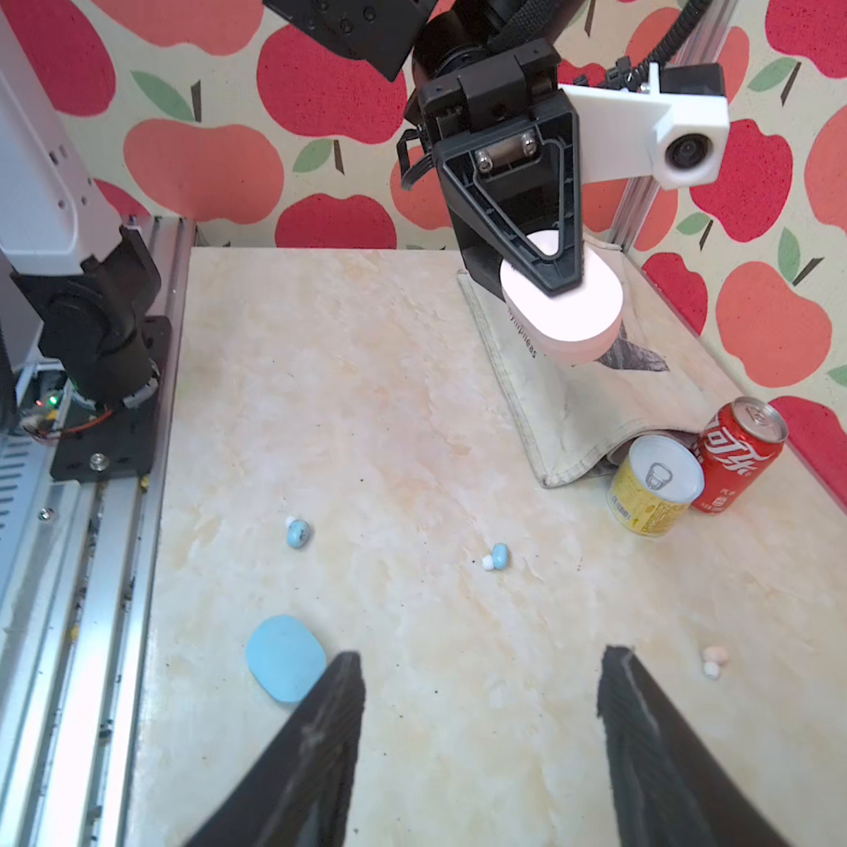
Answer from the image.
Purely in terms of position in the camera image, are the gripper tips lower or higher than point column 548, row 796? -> higher
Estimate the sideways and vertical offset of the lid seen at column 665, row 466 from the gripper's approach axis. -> 17.9 cm right; 16.5 cm down
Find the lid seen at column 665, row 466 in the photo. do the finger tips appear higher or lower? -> lower
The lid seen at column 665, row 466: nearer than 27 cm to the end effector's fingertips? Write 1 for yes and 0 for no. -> 0
